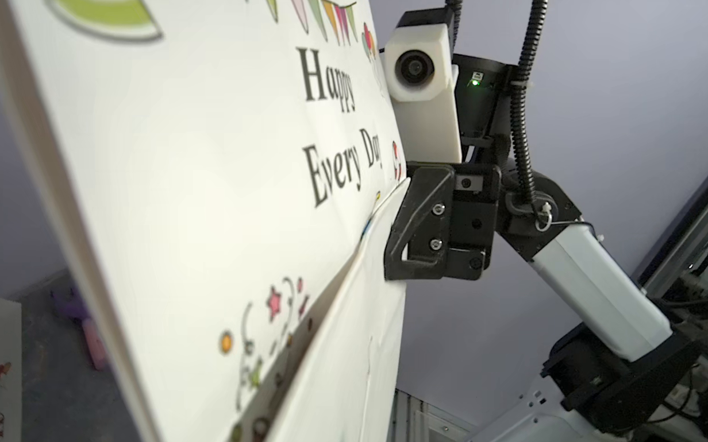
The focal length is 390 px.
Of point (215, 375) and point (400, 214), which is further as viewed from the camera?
point (400, 214)

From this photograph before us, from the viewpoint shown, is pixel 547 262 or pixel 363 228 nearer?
pixel 363 228

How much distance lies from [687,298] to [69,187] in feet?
2.842

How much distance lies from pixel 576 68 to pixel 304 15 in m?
0.653

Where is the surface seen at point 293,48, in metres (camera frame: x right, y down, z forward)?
(-0.015, -0.039, 0.096)

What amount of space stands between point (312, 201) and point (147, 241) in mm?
52

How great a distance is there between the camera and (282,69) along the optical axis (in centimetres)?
8.7

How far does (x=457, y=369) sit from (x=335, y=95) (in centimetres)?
79.5

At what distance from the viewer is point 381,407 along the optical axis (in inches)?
6.36

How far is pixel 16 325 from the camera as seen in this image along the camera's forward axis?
0.327 metres

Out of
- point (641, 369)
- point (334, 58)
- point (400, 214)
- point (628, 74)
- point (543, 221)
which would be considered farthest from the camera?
point (628, 74)

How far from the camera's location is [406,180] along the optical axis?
0.213 metres

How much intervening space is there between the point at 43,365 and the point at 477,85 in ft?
2.310

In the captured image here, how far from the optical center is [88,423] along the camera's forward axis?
0.511 metres

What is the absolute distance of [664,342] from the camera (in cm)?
38.3

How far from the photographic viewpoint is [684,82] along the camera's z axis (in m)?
0.626

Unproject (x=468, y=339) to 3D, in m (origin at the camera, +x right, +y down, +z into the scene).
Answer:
(0.228, 0.227, 0.792)

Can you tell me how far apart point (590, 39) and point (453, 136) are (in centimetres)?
52.4

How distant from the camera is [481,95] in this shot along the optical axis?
11.12 inches

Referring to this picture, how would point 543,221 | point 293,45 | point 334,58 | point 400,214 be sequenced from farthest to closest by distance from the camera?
point 543,221, point 400,214, point 334,58, point 293,45

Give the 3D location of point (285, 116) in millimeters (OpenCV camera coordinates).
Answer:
(-15, -21, 86)

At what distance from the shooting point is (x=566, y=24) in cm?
62.5

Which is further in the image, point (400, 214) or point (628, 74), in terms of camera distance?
point (628, 74)
